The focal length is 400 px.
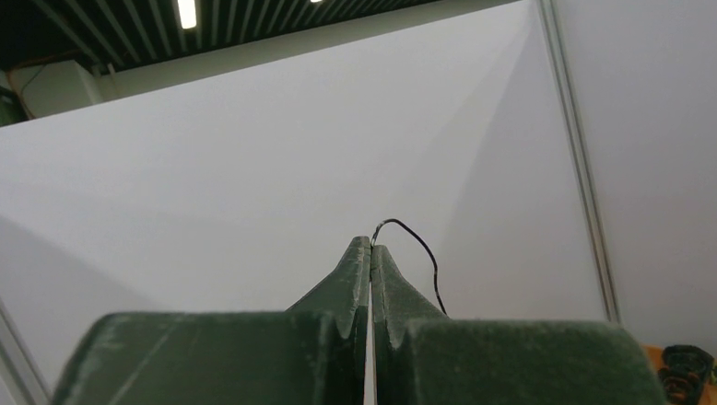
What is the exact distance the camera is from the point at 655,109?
806 mm

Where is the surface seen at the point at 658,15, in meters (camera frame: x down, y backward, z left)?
(-0.367, -0.745, -0.586)

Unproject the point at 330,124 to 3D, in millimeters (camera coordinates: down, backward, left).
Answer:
(-149, -765, 53)

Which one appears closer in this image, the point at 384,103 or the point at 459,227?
the point at 384,103

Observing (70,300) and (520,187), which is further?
(520,187)

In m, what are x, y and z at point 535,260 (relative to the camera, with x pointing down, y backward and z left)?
(0.144, -0.979, -0.445)

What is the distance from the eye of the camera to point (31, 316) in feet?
2.049

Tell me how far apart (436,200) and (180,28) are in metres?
3.034

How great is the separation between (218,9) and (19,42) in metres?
1.316

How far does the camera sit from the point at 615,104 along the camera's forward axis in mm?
880

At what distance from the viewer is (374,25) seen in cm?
415.4

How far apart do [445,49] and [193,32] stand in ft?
10.072

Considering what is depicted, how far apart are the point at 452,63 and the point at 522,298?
1.941 ft

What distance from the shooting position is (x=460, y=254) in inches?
35.37

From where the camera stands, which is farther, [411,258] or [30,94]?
[30,94]

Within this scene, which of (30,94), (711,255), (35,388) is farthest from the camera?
(30,94)

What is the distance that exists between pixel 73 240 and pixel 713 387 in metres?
1.233

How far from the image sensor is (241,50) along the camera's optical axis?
12.501 ft

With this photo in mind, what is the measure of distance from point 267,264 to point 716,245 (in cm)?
91.2

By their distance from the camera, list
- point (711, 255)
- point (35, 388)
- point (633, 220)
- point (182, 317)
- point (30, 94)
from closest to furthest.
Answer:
point (182, 317) → point (35, 388) → point (711, 255) → point (633, 220) → point (30, 94)

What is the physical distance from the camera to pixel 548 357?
0.032 meters

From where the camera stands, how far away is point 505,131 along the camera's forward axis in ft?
2.987

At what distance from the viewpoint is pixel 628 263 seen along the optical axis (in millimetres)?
988
